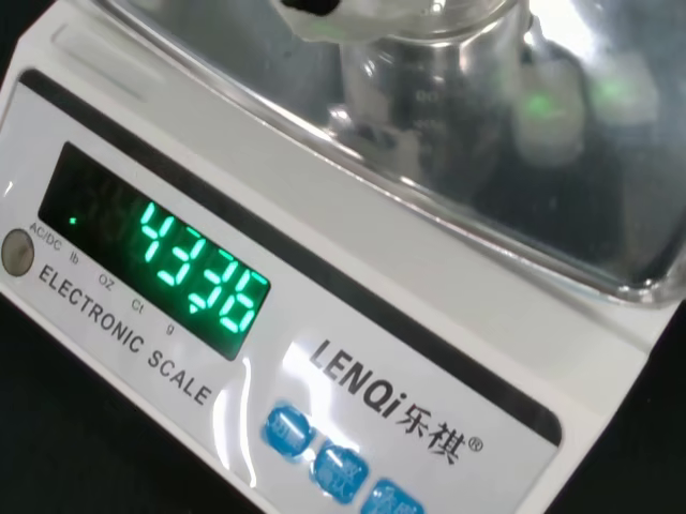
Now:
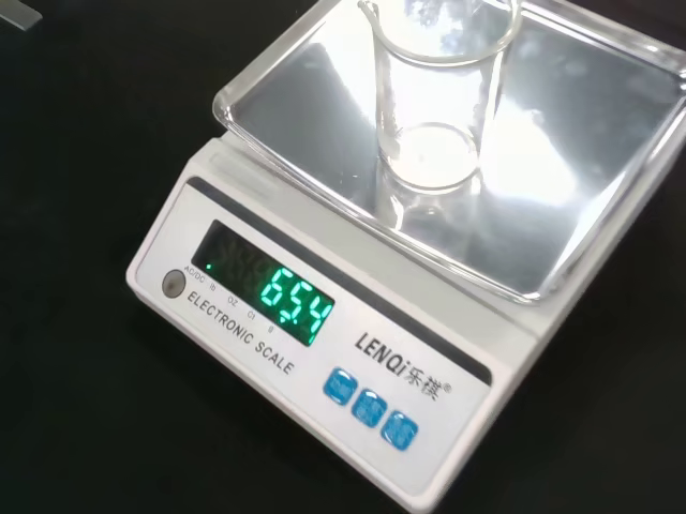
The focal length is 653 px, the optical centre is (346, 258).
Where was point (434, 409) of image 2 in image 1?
[452, 479]
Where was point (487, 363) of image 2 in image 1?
[549, 402]
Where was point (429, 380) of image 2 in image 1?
[442, 429]
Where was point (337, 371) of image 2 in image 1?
[281, 404]
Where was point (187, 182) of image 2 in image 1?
[19, 80]
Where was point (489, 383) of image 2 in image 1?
[555, 440]
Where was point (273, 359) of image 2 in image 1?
[178, 380]
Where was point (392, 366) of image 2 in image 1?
[375, 401]
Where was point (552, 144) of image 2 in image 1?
out of view
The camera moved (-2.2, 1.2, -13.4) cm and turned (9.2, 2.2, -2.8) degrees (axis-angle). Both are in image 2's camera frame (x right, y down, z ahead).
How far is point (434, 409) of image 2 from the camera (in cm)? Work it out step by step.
Same point in image 1: (452, 479)
Lens distortion: small
With the camera's turn undone = (452, 479) rotated by (-9.2, -2.2, 2.8) degrees = (419, 607)
Shift in y = 607 - 409 = 198 px
Pixels from centre = 607 - 258 = 349 px
Depth = (focal length × move down - pixels from centre × move ahead) / shift = (653 × 1.2 - 349 × (-13.4)) / 198 = (783.6 - (-4676.6)) / 198 = 5460.2 / 198 = 27.6 cm
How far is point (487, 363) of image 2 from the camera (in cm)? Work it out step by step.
Same point in image 1: (549, 402)
Lens distortion: small
With the camera's turn undone = (549, 402) rotated by (-9.2, -2.2, 2.8) degrees = (521, 524)
Shift in y = 524 - 363 = 161 px
Pixels from centre = 524 - 258 = 266 px
Depth = (focal length × move down - pixels from centre × move ahead) / shift = (653 × 1.2 - 266 × (-13.4)) / 161 = (783.6 - (-3564.4)) / 161 = 4348 / 161 = 27.0 cm
